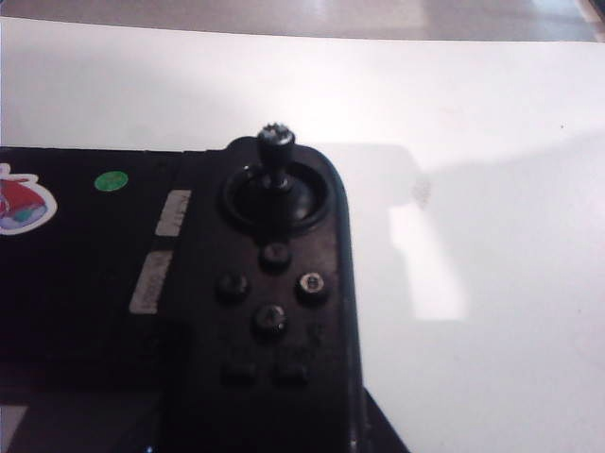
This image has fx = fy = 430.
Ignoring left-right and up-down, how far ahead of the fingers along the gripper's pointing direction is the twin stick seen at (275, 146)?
2.6 centimeters
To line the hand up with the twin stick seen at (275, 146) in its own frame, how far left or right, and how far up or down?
0.1 centimeters right / 4.8 centimeters up
